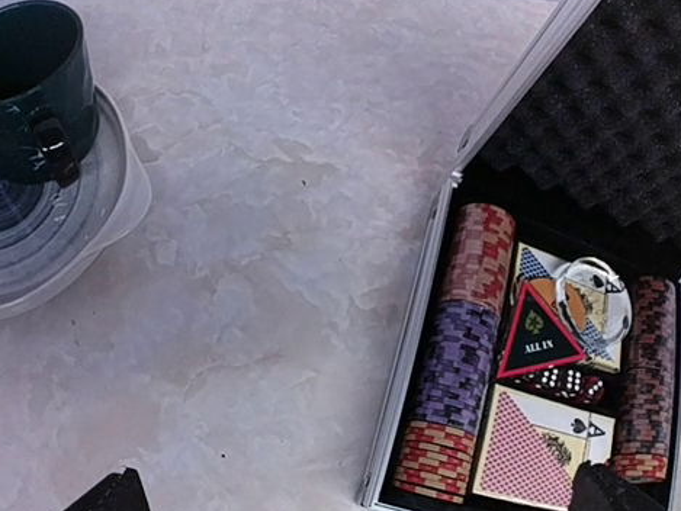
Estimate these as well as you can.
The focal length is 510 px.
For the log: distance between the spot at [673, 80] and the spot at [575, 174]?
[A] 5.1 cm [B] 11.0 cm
[B] 11.0 cm
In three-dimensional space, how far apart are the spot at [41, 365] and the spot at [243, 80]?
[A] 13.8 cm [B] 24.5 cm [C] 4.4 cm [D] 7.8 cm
[B] 24.5 cm
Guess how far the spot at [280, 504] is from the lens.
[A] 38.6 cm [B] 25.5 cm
[B] 25.5 cm
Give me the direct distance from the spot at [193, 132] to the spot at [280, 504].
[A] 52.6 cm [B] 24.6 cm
[B] 24.6 cm
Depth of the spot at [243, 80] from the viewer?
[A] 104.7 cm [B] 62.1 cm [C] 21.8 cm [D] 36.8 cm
[D] 36.8 cm
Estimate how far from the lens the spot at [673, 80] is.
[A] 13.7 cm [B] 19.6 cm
[B] 19.6 cm
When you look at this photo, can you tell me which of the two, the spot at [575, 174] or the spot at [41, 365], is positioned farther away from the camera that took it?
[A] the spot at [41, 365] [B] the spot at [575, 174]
[B] the spot at [575, 174]
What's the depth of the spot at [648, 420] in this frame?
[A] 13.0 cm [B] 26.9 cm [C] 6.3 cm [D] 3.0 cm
[B] 26.9 cm
